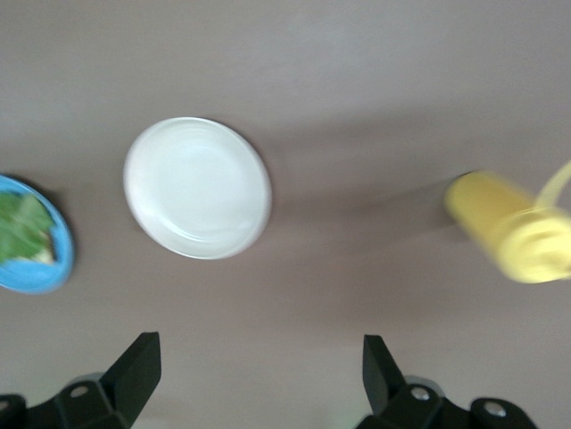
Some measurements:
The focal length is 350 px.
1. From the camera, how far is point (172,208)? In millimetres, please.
Approx. 502 mm
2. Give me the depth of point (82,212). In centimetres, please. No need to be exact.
Approx. 53 cm
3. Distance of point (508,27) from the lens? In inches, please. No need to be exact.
Approx. 15 in
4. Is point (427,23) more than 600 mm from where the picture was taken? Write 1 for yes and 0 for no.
0
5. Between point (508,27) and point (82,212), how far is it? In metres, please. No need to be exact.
Approx. 0.61 m
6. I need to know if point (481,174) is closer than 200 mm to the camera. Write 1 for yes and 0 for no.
0
